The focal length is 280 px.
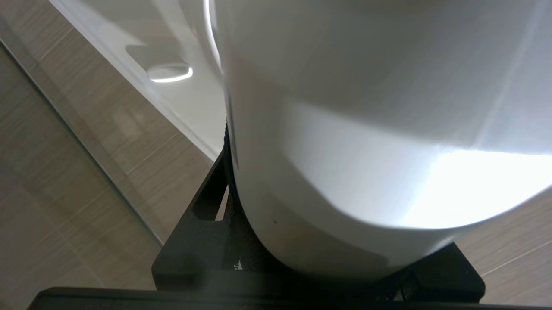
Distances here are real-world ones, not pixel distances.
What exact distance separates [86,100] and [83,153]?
2.23 inches

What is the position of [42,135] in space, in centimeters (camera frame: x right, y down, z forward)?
(-24.7, -2.1, 29.1)

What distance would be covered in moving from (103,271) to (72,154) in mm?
141

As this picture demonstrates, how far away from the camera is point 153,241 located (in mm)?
312

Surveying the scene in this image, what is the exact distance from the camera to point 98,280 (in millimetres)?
325

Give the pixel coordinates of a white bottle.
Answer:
[366, 129]

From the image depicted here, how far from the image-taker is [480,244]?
0.29 meters

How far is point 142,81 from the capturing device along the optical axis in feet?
0.89

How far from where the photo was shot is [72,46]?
0.867 ft

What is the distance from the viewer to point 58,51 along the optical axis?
0.882 ft

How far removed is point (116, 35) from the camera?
0.25 meters

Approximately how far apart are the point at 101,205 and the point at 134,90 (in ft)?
0.44

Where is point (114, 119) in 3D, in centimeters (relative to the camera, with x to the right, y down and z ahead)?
(-16.7, -3.7, 28.4)

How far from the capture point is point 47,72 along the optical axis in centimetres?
27.6

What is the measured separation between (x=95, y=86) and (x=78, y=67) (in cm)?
2.3
